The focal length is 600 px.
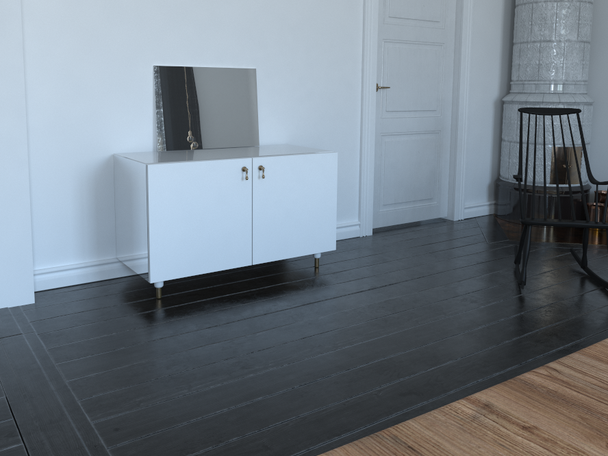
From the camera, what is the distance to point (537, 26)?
15.6ft

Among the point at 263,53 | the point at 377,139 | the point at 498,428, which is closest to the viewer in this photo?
the point at 498,428

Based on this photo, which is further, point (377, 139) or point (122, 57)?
point (377, 139)

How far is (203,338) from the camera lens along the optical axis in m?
2.77

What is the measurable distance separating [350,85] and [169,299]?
81.0 inches

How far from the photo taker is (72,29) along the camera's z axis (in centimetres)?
315

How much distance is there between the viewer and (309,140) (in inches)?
165

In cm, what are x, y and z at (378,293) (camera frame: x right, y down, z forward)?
(41, 36, 339)

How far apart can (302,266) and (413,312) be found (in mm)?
944

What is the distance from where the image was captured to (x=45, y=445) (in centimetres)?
196

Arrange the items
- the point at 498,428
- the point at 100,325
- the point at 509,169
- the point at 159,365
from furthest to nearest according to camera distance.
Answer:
the point at 509,169 > the point at 100,325 > the point at 159,365 > the point at 498,428

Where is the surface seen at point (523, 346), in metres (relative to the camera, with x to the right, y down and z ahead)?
(0.97, 0.51, 2.74)

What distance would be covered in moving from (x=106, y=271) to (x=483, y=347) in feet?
6.92

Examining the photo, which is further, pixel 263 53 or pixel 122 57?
pixel 263 53

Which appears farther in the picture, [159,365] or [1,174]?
[1,174]

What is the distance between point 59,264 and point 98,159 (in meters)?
0.62

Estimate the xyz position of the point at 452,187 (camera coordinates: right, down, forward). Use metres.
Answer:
(1.27, -0.35, 5.15)

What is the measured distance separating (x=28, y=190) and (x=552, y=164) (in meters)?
3.91

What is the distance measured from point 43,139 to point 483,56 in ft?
11.9

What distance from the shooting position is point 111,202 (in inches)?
137

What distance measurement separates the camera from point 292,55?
3.98m

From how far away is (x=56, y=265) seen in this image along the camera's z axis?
11.1 feet

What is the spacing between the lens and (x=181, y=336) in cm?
279
